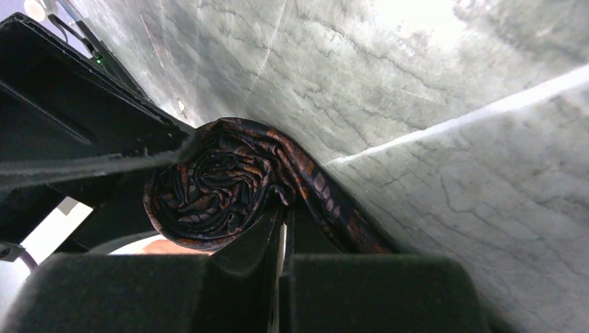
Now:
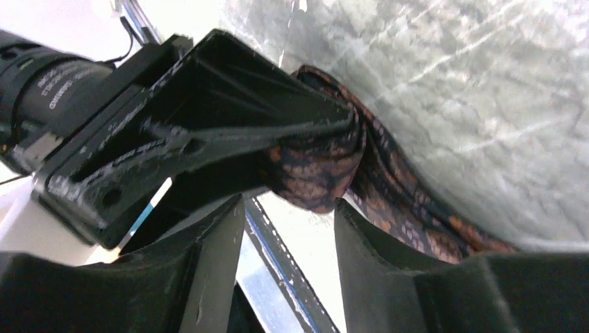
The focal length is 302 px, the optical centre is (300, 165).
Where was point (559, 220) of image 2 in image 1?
[344, 127]
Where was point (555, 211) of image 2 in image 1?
[337, 117]
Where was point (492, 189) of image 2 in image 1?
[295, 108]
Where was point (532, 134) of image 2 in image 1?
[282, 29]
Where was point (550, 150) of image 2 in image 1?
[299, 43]
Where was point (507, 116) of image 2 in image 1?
[260, 15]
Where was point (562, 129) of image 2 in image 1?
[292, 12]
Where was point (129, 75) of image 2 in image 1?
moved
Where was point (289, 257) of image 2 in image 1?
hidden
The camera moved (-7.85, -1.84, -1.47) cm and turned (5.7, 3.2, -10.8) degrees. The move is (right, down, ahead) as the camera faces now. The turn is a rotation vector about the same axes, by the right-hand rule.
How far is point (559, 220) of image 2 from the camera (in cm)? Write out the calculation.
Match in image 1: (344, 127)
Lens distortion: small
With the camera's turn undone = (344, 127) rotated by (-5.7, -3.2, 10.8) degrees = (330, 164)
Shift in x = 330 - 559 = -229 px
Pixels from centre = 330 - 300 = 30 px
Depth = (focal length * move right - pixels from centre * move ahead) / shift = (302 * (-7.85) - 30 * (-1.47)) / (-229) = (-2370.7 - (-44.1)) / (-229) = -2326.6 / (-229) = 10.2 cm
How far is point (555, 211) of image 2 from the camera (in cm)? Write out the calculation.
Match in image 1: (337, 117)
Lens distortion: small
With the camera's turn undone = (337, 117) rotated by (-5.7, -3.2, 10.8) degrees = (325, 154)
Shift in x = 325 - 555 = -230 px
Pixels from centre = 325 - 300 = 25 px
Depth = (focal length * move right - pixels from centre * move ahead) / shift = (302 * (-7.85) - 25 * (-1.47)) / (-230) = (-2370.7 - (-36.75)) / (-230) = -2333.95 / (-230) = 10.1 cm
